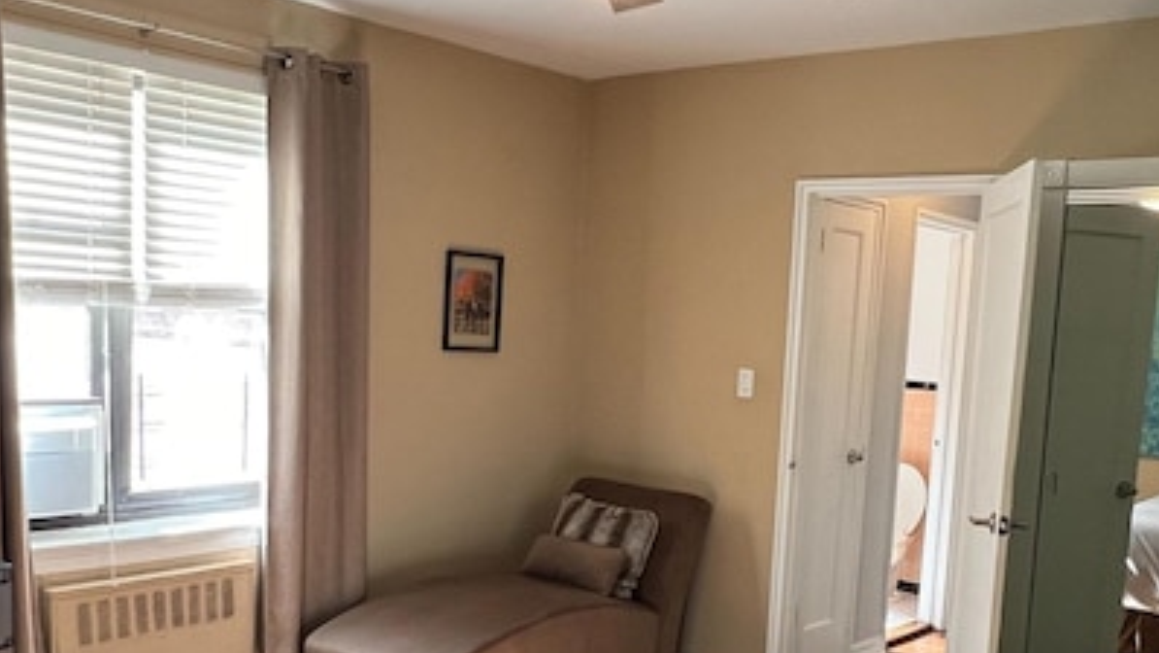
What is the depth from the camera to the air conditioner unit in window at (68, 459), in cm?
345.9
